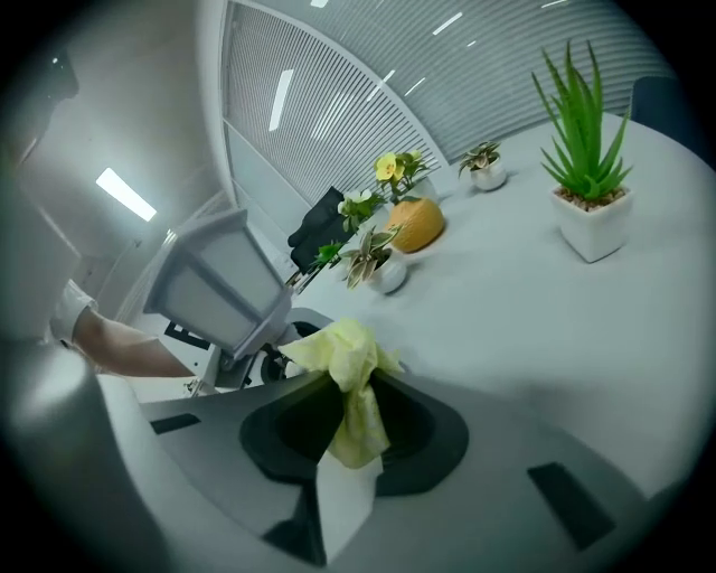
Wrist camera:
Question: Which one is closer up, the spot at pixel column 361, row 160 or the yellow cloth at column 348, row 375? Tell me briefly.
Answer: The yellow cloth at column 348, row 375.

Question: Say the depth of the spot at pixel column 227, row 284. Tell me briefly.
Answer: Its depth is about 6.7 cm.

Question: Can you tell how far the spot at pixel column 398, row 151 is from the camera? Tell me briefly.
Answer: I'd estimate 64.5 cm.

Question: Roughly how far is the spot at pixel column 274, row 214 from the yellow cloth at column 348, row 375 in the actual scene? Tell me briefly.
Answer: The distance is about 247.6 cm.

Question: What's the additional depth of the spot at pixel column 274, row 214 compared with the spot at pixel column 231, row 251? Tell me briefly.
Answer: My estimate is 199.2 cm.

Question: Give me the depth of the spot at pixel column 312, row 142. Tell me briefly.
Answer: That's 84.6 cm.

Question: What's the range from the camera to the spot at pixel column 348, row 431? Tell me briefly.
Answer: 9.3 cm, roughly.

Question: Quick check: how far is the spot at pixel column 227, row 284 from the spot at pixel column 398, row 151? Tell me briefly.
Answer: Around 88.1 cm, point to point.

